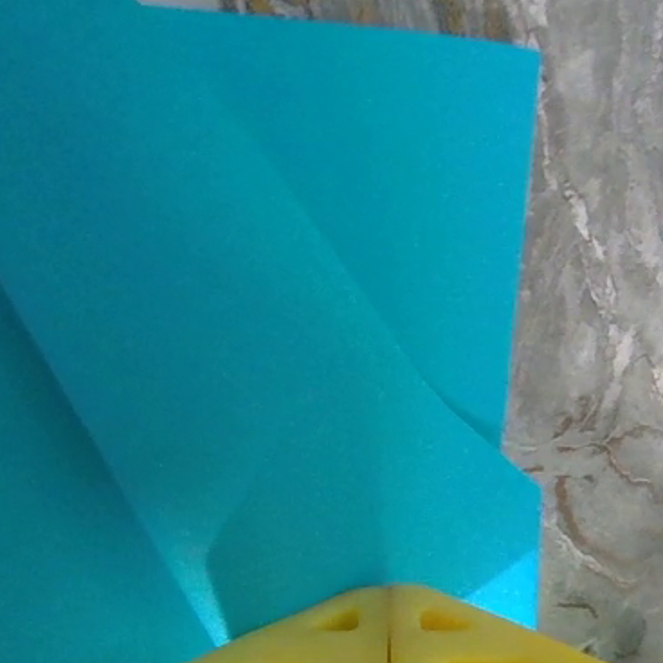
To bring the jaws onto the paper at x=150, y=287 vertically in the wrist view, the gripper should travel 5 cm up.
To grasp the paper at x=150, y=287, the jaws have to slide left.
